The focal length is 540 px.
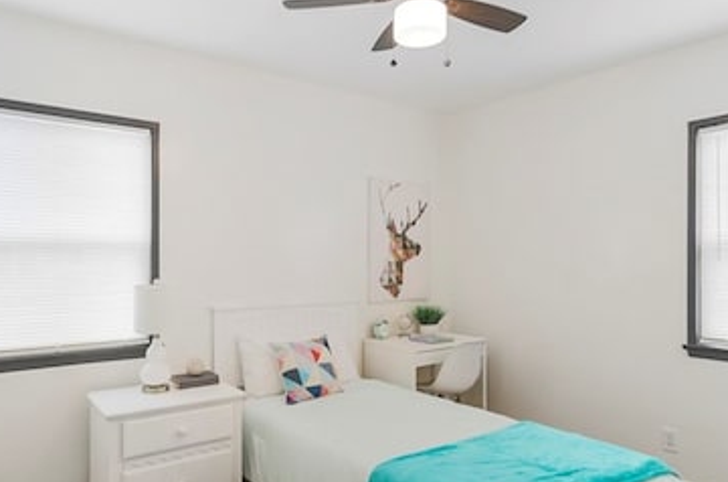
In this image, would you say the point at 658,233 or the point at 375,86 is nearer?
the point at 658,233

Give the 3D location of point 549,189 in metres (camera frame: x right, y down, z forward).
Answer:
(1.33, -0.37, 3.91)

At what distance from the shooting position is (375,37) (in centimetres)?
306

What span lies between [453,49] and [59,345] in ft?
9.03

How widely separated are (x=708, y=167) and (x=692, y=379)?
123 cm

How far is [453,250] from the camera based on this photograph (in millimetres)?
4658

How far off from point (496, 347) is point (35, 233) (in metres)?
3.22

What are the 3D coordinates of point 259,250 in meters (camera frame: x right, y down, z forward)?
(-0.69, 0.06, 3.58)

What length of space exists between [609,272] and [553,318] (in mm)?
542

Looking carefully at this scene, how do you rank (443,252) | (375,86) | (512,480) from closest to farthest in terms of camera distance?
(512,480) → (375,86) → (443,252)

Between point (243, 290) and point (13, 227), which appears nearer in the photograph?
point (13, 227)

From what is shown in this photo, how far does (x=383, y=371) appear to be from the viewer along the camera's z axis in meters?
3.99

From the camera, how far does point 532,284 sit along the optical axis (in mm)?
4008

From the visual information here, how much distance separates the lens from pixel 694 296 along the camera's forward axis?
3.14 metres

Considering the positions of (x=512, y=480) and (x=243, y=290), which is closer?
(x=512, y=480)

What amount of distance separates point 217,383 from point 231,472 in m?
0.49

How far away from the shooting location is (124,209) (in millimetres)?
3058

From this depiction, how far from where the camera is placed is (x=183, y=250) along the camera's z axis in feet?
10.6

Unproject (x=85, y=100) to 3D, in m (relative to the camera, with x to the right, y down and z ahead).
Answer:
(-1.50, -0.75, 2.92)

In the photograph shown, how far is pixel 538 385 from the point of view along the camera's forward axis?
12.9 feet

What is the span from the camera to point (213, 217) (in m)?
3.37

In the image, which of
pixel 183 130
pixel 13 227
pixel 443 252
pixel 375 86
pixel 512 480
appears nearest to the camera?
pixel 512 480

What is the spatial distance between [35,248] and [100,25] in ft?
4.00
